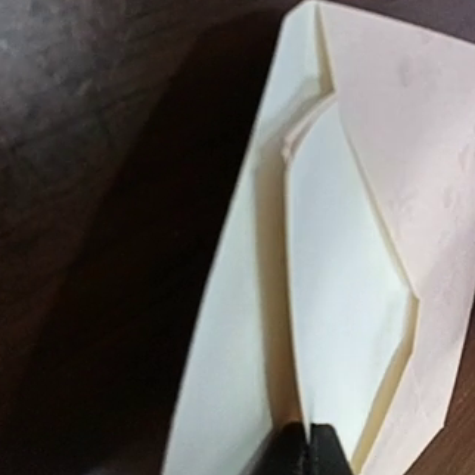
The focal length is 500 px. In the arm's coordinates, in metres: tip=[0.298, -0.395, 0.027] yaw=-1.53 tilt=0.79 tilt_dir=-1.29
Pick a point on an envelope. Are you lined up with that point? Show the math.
Envelope: at (335, 313)
Going straight down, the gripper lands at: (243, 397)
Gap right in the image ≈ 0.026 m
Gap up in the image ≈ 0.015 m
Image right, in the arm's axes = (cos(yaw), sin(yaw)) = (cos(-1.53), sin(-1.53)) = (0.041, -0.999)
Image up, in the arm's axes = (-sin(yaw), cos(yaw)) = (0.999, 0.041)
Move = gap right × image right + gap up × image up = 0.026 × (0.041, -0.999) + 0.015 × (0.999, 0.041) = (0.016, -0.025) m
Goal = tip + move = (0.298, -0.395) + (0.016, -0.025) = (0.314, -0.420) m
Distance to move = √(0.016² + (-0.025)²) = 0.030 m
Lined up (within 0.02 m)? 0.030 ≥ 0.02, so no
